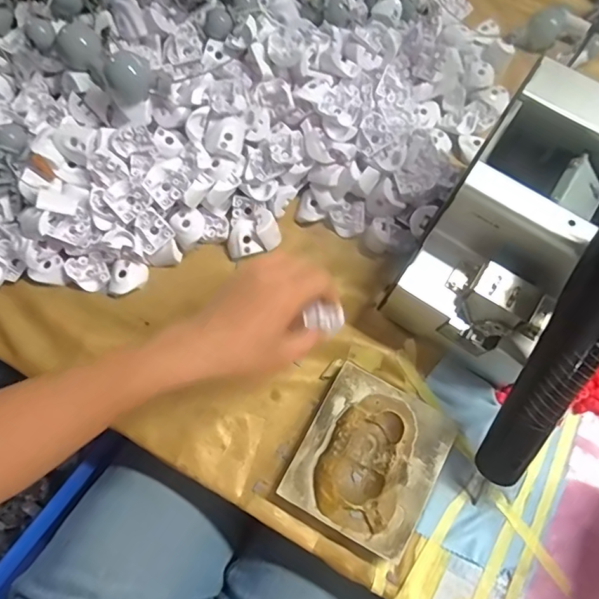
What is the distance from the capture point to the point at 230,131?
413mm

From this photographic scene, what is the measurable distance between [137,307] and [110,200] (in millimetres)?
94

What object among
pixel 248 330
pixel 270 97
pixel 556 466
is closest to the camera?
pixel 248 330

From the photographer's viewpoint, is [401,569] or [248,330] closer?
[248,330]

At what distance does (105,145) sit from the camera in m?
0.400

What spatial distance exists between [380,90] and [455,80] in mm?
102

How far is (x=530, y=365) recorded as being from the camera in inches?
12.34

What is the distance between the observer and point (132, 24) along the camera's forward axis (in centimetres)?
44.2

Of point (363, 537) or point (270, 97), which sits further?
point (270, 97)

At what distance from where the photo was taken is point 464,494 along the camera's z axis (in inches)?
15.03

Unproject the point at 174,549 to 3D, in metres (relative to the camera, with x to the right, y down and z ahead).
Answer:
(-0.116, 0.233, 0.440)

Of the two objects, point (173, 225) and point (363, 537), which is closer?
point (363, 537)

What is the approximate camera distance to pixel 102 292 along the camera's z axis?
16.76 inches

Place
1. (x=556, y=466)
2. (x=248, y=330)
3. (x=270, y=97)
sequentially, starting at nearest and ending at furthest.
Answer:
(x=248, y=330), (x=556, y=466), (x=270, y=97)

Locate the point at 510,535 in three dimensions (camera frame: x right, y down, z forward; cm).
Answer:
(16.7, 18.7, 37.3)

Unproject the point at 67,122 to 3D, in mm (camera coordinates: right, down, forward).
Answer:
(-204, -156, 415)

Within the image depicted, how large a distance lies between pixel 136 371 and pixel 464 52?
0.464 meters

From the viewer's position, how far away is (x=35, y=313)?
42.0 centimetres

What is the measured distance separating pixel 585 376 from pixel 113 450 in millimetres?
462

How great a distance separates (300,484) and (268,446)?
45mm

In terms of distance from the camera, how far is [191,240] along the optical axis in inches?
16.31

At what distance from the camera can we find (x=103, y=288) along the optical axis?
1.396 ft

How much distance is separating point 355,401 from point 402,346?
6.8cm
